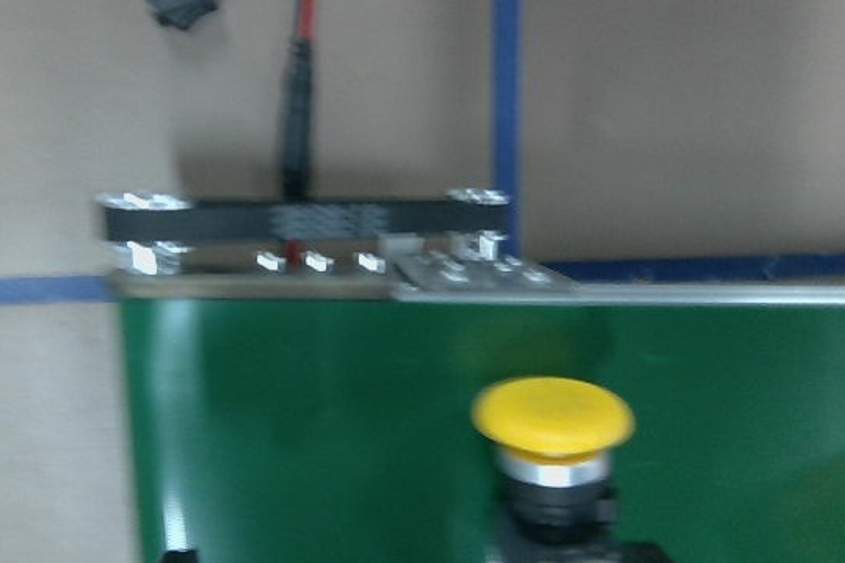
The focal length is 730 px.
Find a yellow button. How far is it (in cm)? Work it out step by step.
Location: (557, 419)
Edge pixels: (472, 410), (633, 426)
Span in the image = √((633 - 472)² + (426 - 410)²) = 162 px
True span ≈ 4.6 cm
Distance = focal length × true span / span in the image = 730 × 4.6 / 162 = 20.7 cm
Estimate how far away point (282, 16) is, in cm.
25.9
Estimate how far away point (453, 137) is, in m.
0.274
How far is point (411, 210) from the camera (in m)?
0.225
